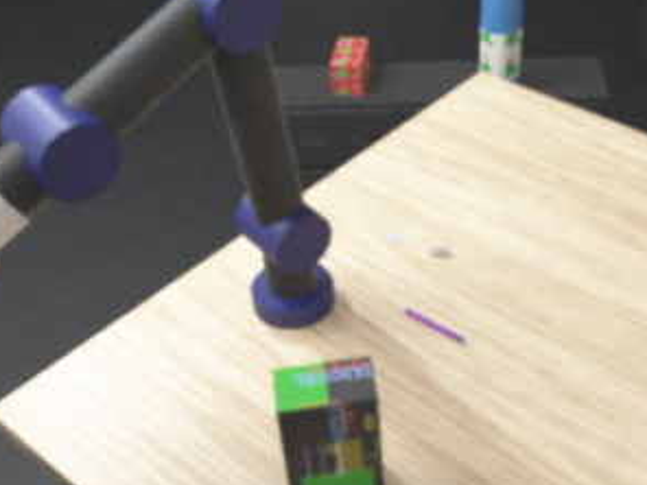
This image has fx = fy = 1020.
* **the box at (331, 433) distance to camera (cm):** 98.5
* **depth of pixel (339, 250) (cm):** 138.5
* **which nearer pixel (267, 237) or pixel (283, 427):** pixel (283, 427)
* **nearest to cam (pixel (119, 114)|pixel (457, 370)):** pixel (119, 114)
* **depth to pixel (254, 129) (cm):** 109.4
* **distance pixel (254, 129) to the box at (331, 433) (cm):** 33.3
